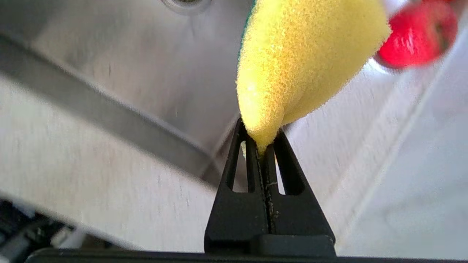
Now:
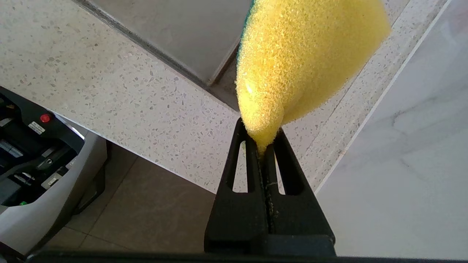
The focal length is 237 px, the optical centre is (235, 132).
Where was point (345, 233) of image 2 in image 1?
out of view
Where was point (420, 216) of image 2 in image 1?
out of view
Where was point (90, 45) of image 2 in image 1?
[109, 160]
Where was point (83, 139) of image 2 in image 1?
hidden
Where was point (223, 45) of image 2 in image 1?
[226, 118]
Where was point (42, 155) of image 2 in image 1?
hidden
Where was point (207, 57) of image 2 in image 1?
[211, 130]
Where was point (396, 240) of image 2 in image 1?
out of view
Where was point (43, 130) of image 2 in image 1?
hidden
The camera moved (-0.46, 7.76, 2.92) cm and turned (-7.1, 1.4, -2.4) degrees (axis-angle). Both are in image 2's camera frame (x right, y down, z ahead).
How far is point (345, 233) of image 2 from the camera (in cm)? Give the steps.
In image 1: out of view, so can't triangulate
Depth ~ 24.6 cm
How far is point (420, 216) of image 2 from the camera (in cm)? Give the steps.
In image 1: out of view, so can't triangulate
Depth ~ 19.9 cm
